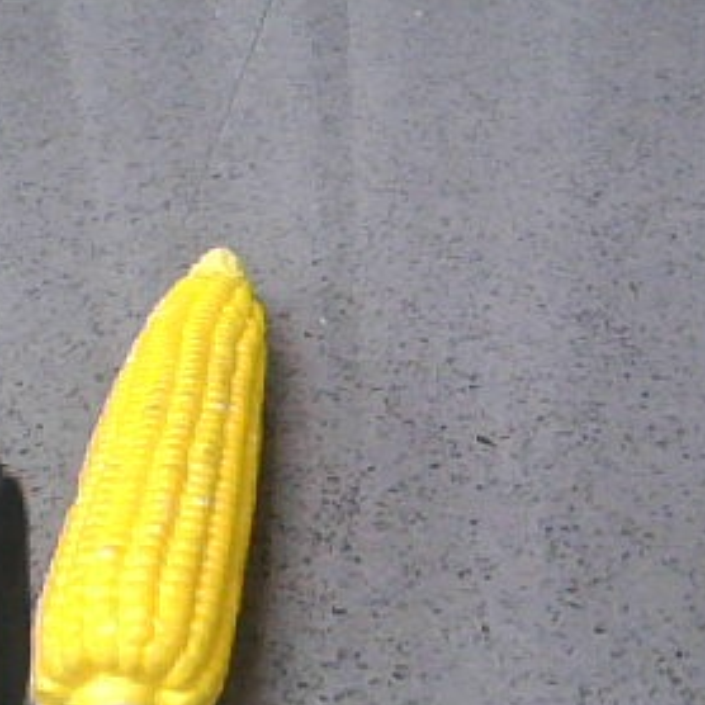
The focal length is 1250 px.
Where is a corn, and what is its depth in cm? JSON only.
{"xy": [145, 582], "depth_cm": 29.4}
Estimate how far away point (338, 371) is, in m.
0.426
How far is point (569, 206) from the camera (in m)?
0.505
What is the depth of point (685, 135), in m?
0.551
